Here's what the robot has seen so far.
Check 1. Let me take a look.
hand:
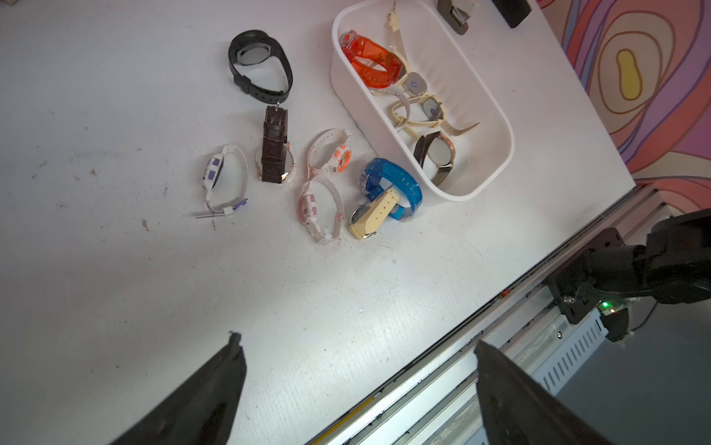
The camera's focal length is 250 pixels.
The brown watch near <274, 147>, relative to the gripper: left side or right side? Left
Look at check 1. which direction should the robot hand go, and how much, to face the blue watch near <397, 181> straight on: 43 millimetres right, then 5 millimetres up
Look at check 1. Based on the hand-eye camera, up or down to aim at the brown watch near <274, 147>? Up
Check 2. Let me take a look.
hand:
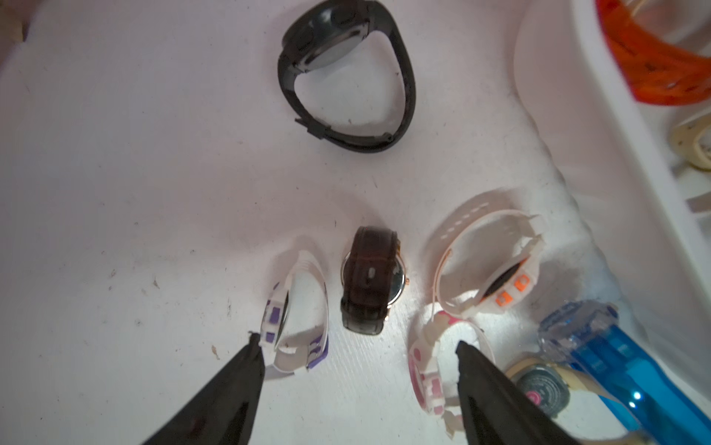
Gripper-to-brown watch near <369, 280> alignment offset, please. 5 millimetres right, then 24 millimetres up
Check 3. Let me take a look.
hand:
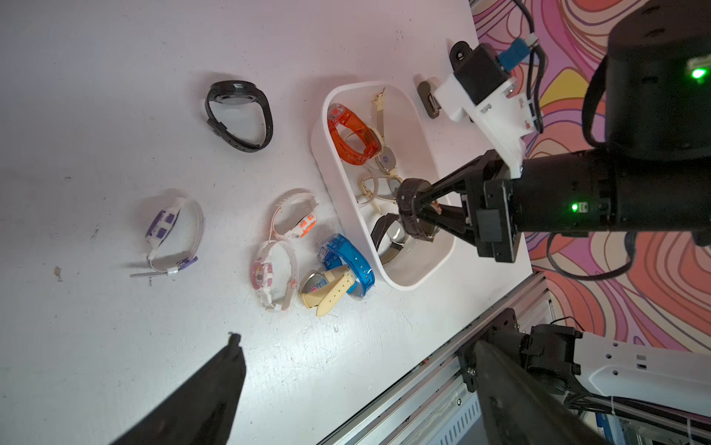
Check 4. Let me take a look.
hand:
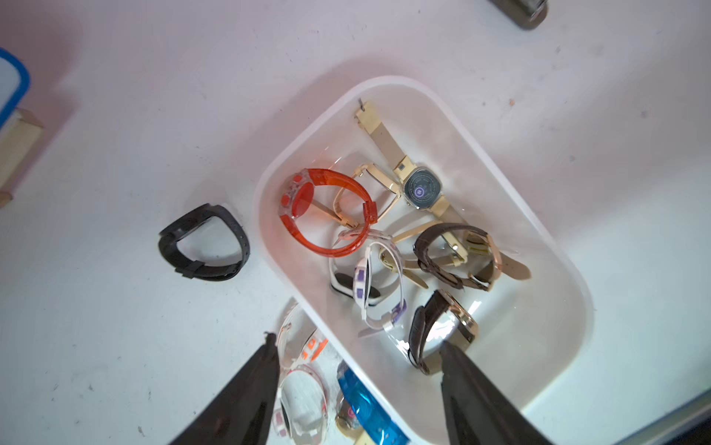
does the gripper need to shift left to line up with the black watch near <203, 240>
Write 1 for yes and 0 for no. 1
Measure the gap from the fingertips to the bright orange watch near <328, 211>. Around 150 millimetres
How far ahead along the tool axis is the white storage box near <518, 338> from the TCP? Around 93 millimetres
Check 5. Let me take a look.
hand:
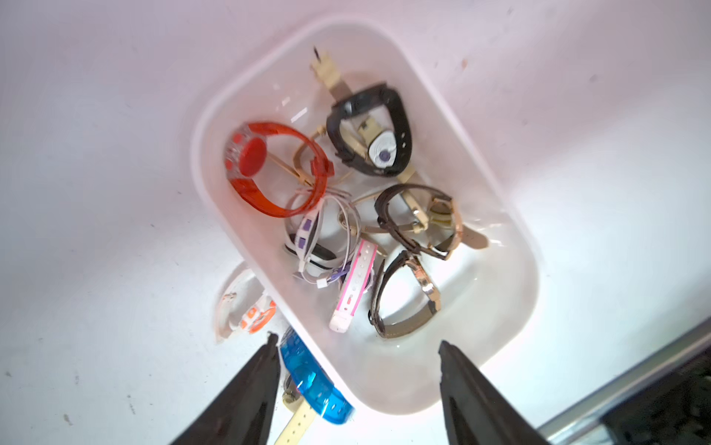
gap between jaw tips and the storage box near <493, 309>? Around 155 millimetres
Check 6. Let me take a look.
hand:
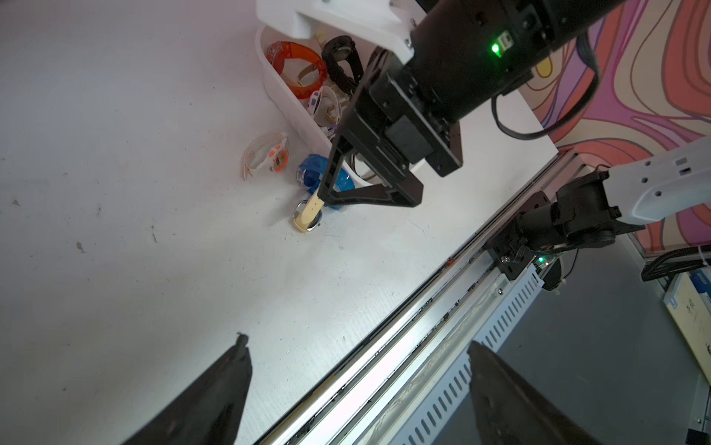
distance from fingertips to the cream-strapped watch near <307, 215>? Around 185 millimetres
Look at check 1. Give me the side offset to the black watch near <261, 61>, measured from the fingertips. 113 millimetres left
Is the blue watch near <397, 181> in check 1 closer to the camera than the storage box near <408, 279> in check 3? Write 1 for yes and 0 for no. 1
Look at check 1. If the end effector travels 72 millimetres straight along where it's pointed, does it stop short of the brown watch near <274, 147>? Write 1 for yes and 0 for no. 1
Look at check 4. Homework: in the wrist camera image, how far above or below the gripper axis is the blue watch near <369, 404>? 119 millimetres down
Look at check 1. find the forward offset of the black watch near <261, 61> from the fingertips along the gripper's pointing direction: Around 284 millimetres
